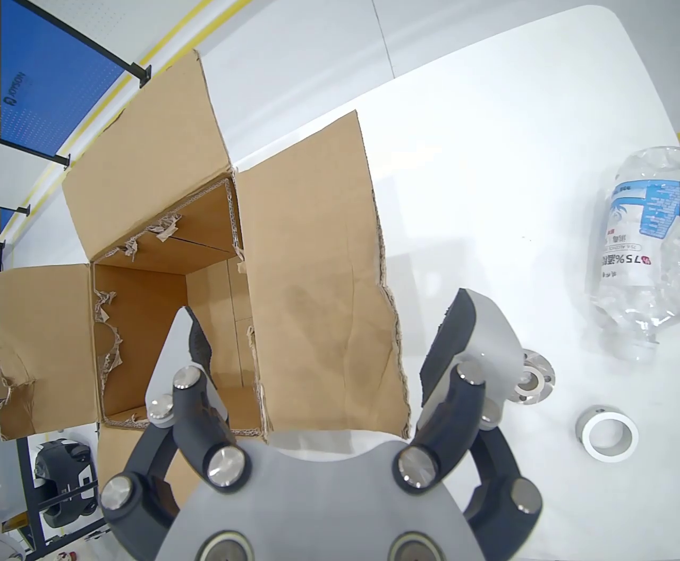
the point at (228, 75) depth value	138 centimetres
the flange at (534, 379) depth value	25 centimetres
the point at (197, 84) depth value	23 centimetres
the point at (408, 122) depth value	33 centimetres
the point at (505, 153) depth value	28 centimetres
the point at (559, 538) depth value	24 centimetres
